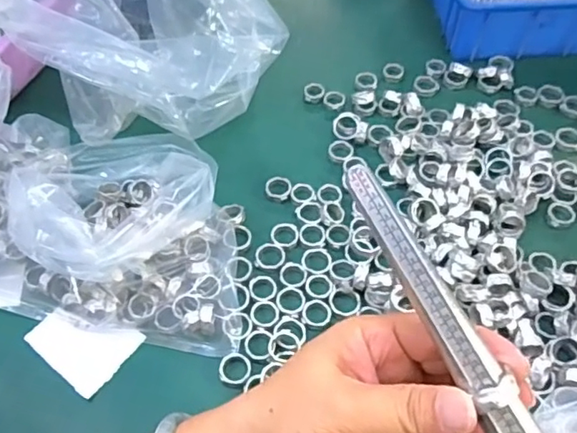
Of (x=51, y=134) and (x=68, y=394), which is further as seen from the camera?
(x=51, y=134)

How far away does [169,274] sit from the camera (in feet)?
1.32

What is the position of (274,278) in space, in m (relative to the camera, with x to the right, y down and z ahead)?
(-0.011, 0.046, 0.417)

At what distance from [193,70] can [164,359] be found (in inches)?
8.96

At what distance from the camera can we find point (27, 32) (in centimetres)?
45.6

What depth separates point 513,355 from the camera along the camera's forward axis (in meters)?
0.23

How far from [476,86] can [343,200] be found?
19.8cm

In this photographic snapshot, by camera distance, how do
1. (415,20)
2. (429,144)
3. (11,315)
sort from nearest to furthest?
(11,315) → (429,144) → (415,20)

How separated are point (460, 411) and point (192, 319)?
212mm

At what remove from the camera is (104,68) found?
451 mm

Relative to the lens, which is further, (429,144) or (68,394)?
(429,144)

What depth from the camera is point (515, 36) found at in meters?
0.55

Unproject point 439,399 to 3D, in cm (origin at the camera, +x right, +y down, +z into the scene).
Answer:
(5.9, 7.1, 22.2)

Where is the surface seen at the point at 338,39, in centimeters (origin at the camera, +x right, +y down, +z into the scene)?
(5.5, -19.7, 60.5)

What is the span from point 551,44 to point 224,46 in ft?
1.11

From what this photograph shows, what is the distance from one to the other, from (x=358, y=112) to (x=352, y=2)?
7.50 inches

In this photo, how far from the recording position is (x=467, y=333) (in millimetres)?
222

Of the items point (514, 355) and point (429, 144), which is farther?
point (429, 144)

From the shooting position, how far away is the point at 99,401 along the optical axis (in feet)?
1.21

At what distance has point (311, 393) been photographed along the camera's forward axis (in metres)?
0.23

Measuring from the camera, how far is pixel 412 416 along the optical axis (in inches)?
8.81

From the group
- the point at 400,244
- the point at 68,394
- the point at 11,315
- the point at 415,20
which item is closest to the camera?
the point at 400,244

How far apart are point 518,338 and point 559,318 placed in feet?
0.11
